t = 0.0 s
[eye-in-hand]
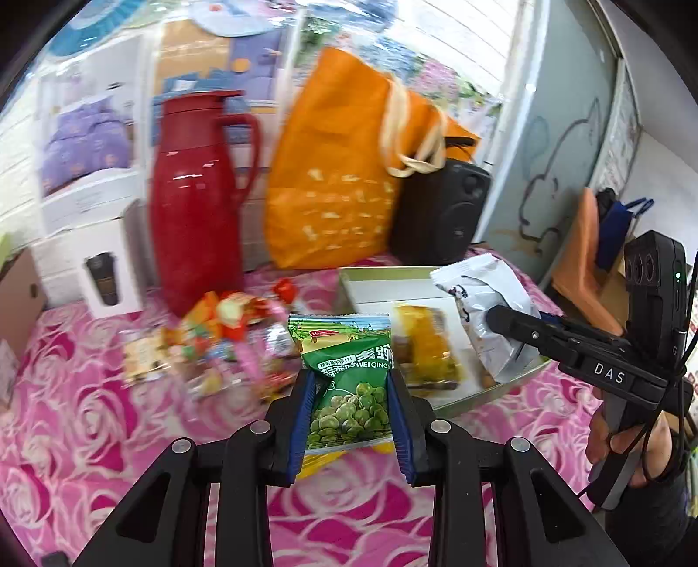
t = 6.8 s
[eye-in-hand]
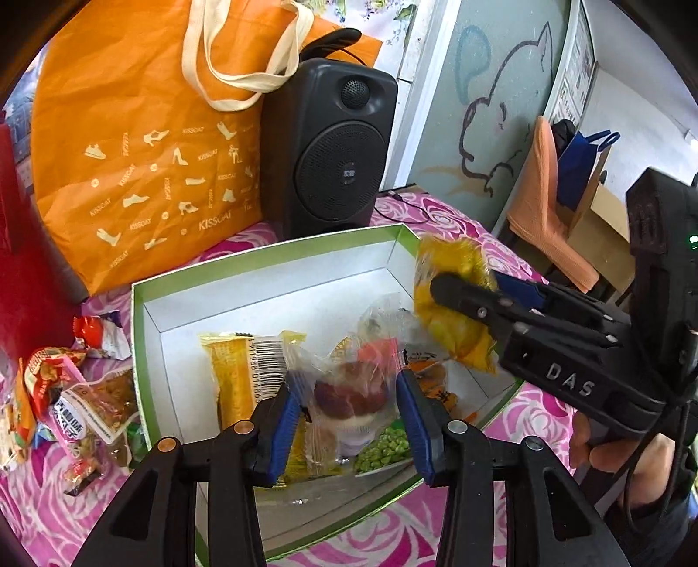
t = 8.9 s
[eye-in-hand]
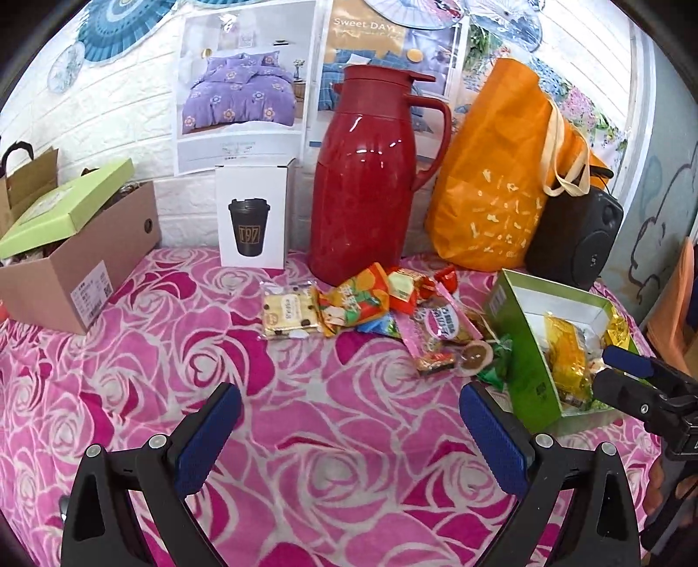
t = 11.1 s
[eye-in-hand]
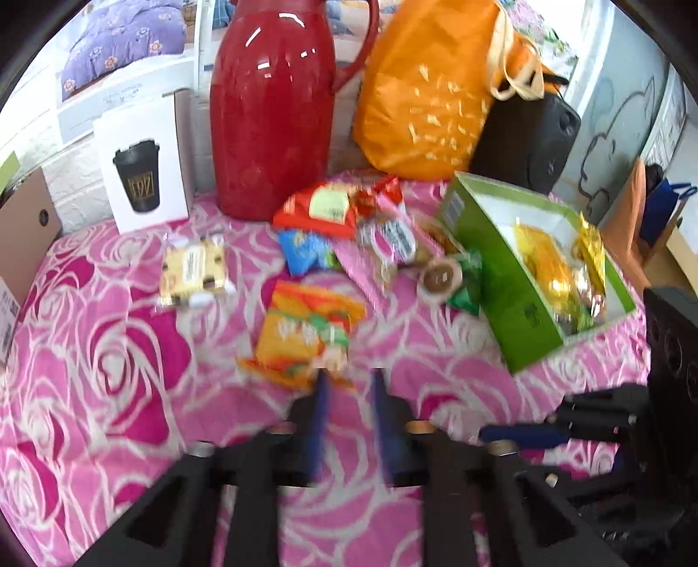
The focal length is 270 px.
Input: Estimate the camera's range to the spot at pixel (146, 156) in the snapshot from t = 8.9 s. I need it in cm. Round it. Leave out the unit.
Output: 30
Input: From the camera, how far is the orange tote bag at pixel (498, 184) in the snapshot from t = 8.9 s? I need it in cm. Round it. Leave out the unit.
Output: 32
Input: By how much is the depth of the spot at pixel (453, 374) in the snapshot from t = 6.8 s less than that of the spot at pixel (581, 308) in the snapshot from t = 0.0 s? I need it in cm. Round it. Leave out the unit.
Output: 55
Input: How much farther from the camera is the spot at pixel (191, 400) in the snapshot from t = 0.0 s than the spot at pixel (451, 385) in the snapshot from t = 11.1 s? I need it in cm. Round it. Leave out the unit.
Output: 5
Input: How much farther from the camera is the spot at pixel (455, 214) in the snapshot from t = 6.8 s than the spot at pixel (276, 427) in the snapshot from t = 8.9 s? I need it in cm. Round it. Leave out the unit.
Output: 31
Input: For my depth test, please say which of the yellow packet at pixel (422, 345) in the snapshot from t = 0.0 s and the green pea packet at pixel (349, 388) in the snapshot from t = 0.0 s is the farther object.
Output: yellow packet
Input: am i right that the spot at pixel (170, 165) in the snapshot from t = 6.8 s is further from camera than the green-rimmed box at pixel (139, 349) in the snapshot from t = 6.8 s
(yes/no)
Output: yes
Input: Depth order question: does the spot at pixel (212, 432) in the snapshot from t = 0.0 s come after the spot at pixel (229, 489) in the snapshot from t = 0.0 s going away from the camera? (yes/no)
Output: yes
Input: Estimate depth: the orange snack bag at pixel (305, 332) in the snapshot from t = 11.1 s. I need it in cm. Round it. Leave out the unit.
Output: 17
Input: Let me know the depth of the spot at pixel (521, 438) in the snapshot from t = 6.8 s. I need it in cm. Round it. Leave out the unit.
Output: 21
